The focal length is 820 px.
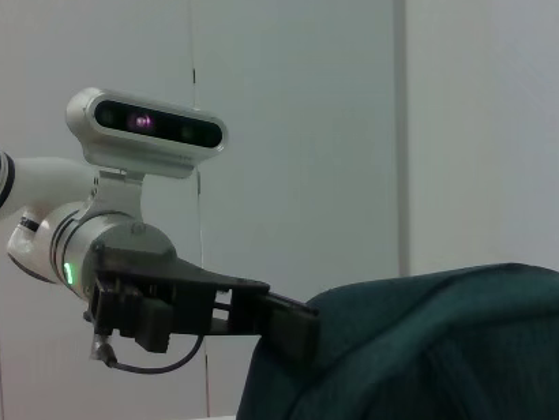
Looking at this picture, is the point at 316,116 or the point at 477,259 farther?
the point at 316,116

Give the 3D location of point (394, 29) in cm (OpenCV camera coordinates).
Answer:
(20.4, -32.0, 145.1)

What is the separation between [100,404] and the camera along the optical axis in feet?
4.962

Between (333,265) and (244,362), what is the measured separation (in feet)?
0.785

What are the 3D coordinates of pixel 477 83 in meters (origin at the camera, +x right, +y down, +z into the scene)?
(0.267, -0.170, 1.102)

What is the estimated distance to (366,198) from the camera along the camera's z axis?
1485mm

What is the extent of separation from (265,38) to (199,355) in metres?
0.582

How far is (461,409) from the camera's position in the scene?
350 millimetres

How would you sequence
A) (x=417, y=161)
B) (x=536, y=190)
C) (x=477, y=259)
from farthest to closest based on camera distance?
(x=417, y=161) → (x=477, y=259) → (x=536, y=190)

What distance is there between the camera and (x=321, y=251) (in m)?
1.496

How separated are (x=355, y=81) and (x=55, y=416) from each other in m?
0.808

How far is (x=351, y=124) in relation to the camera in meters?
1.472

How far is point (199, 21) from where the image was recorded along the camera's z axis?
4.752 ft

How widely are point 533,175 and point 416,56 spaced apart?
1.548 feet

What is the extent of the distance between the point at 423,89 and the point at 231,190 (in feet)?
1.273

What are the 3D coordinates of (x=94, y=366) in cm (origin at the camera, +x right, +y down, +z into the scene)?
(-33.1, 28.0, 150.4)

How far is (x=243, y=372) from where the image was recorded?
151.5 cm

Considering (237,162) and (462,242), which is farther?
(237,162)

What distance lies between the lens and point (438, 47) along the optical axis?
126.7cm

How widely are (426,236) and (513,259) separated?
1.083 ft

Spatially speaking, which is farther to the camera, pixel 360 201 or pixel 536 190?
pixel 360 201

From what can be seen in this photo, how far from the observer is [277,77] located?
1.463 m

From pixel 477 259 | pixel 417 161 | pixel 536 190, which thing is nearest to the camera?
pixel 536 190
